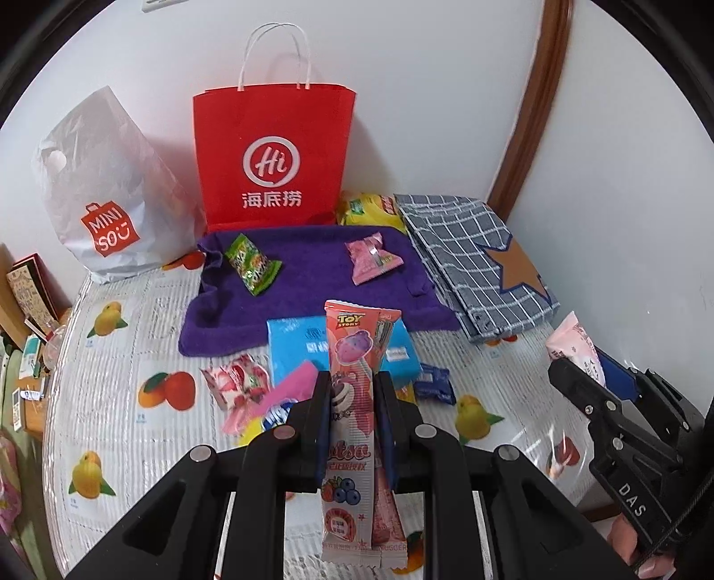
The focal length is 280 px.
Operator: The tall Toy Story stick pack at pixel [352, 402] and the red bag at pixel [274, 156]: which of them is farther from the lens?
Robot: the red bag
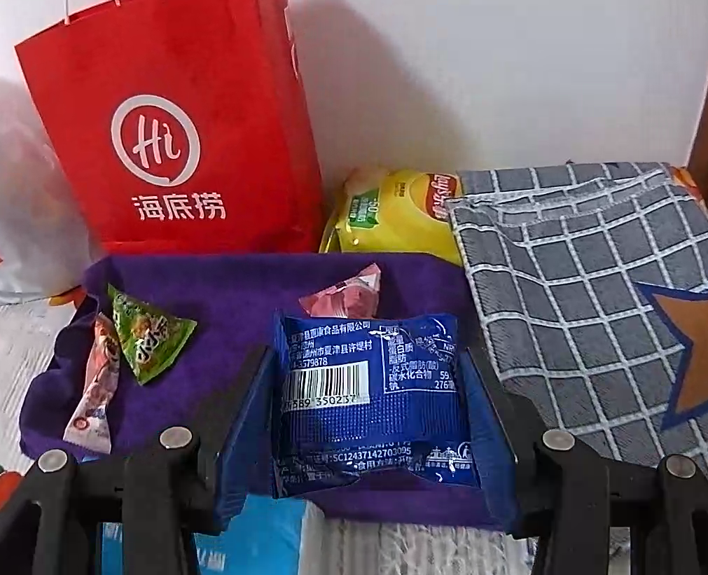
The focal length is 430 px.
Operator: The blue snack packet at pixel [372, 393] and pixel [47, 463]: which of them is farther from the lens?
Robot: the blue snack packet at pixel [372, 393]
